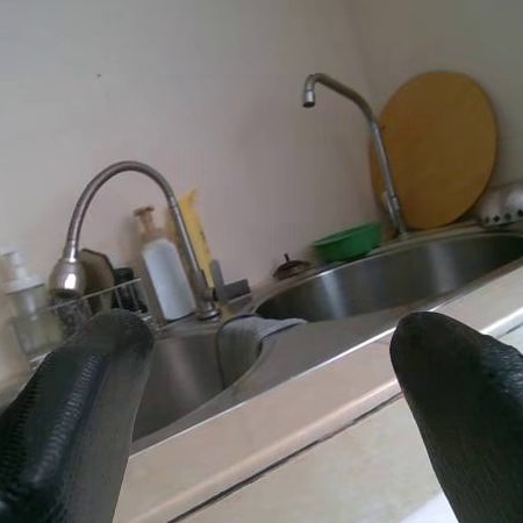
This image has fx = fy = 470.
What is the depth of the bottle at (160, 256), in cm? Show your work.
Physical size: about 18.6 cm
Edges: (143, 207), (181, 316)
Size in pixels = sqrt((181 - 143)^2 + (316 - 207)^2) = 115 px
Distance from the camera = focal length * physical size / size in pixels = 470 * 18.6 / 115 = 76.0 cm
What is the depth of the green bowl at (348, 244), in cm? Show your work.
Physical size: about 11.9 cm
Edges: (317, 255), (380, 234)
Size in pixels = sqrt((380 - 317)^2 + (255 - 234)^2) = 66 px
Distance from the camera = focal length * physical size / size in pixels = 470 * 11.9 / 66 = 84.7 cm
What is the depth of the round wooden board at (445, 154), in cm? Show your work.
Physical size: about 27.0 cm
Edges: (426, 73), (460, 217)
Size in pixels = sqrt((460 - 426)^2 + (217 - 73)^2) = 148 px
Distance from the camera = focal length * physical size / size in pixels = 470 * 27.0 / 148 = 85.7 cm
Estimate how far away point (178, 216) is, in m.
0.71
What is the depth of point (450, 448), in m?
0.08
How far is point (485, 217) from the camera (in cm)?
72.7
